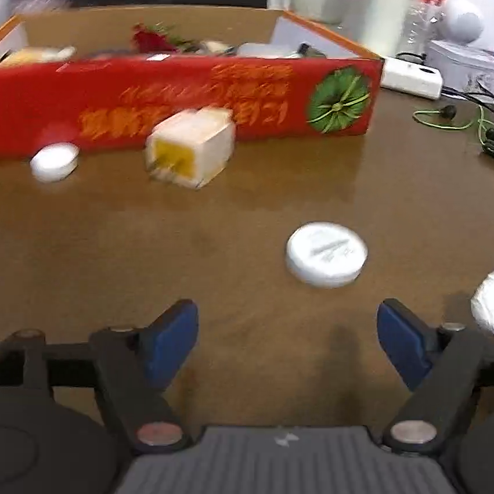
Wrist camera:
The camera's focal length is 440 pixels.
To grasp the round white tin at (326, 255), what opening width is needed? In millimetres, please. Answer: 40 mm
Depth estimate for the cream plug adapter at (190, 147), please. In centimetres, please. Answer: 25.6 cm
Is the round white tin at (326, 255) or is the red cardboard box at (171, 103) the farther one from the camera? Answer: The red cardboard box
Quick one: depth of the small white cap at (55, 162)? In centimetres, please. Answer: 25.5 cm
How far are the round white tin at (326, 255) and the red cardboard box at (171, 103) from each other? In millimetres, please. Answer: 156 mm
